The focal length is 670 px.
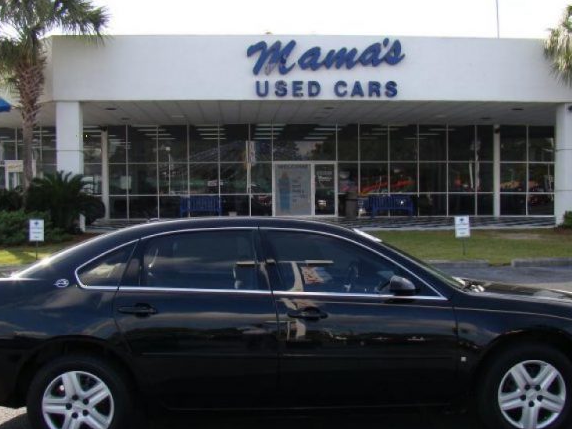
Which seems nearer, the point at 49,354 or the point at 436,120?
the point at 49,354

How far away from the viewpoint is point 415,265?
15.0 ft

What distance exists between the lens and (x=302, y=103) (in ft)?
72.1

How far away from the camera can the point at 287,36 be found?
802 inches

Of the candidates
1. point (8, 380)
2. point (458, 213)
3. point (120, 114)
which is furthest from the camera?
point (458, 213)

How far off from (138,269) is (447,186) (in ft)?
84.7

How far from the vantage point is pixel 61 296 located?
430 cm

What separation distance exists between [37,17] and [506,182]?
19982 mm

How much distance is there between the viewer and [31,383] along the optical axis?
13.9ft

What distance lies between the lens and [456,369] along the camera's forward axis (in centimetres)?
432

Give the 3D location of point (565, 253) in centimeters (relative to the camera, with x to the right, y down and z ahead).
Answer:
(695, 97, 1666)

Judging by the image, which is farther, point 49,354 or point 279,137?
point 279,137

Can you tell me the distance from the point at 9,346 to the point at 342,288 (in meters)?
2.18

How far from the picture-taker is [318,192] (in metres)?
28.2

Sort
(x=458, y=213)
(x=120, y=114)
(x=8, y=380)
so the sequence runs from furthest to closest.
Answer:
(x=458, y=213)
(x=120, y=114)
(x=8, y=380)

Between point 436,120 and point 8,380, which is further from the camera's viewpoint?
point 436,120

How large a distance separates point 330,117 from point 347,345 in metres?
21.9

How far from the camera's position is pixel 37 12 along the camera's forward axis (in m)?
19.0

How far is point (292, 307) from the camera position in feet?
14.1

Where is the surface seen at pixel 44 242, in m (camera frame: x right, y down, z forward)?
(-6.81, 0.79, 18.70)

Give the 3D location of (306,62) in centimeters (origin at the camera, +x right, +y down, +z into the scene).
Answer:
(62, -463, 2052)

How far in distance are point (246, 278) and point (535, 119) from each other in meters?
25.6

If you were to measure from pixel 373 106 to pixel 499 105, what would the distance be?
428 cm
